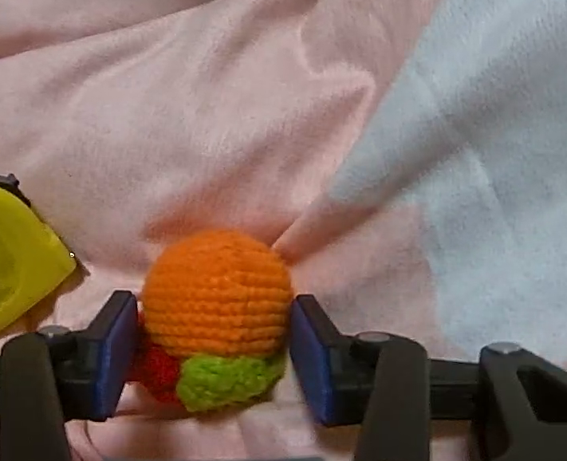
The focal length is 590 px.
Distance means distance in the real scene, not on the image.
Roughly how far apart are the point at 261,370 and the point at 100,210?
0.08 meters

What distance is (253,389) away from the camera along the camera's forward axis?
0.14 meters

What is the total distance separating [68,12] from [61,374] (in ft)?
0.50

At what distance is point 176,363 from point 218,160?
6.3cm

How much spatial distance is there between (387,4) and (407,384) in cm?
12.2

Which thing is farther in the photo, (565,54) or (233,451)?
(233,451)

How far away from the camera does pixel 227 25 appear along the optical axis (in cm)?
18.4

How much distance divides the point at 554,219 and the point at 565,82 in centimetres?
3.0

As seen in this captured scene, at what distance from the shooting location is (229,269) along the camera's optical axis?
0.459 feet

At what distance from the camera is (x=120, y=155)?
178 mm

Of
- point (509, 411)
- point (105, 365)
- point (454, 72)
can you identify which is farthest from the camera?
point (454, 72)

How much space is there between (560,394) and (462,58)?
0.279 ft

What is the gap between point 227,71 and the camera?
18.0 centimetres

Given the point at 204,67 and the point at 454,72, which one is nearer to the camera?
the point at 454,72

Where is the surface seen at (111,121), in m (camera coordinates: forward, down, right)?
(0.181, -0.034, -0.054)

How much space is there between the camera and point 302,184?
177 millimetres

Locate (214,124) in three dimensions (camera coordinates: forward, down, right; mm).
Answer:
(175, -32, -21)

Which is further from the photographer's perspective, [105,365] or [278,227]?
[278,227]

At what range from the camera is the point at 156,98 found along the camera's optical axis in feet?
0.59

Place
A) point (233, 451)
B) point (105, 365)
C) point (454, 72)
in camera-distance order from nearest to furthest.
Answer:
1. point (105, 365)
2. point (454, 72)
3. point (233, 451)

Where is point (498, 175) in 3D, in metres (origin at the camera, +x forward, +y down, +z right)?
(0.135, -0.012, 0.051)

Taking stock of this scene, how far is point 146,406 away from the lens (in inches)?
6.82

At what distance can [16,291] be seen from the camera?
0.18 meters
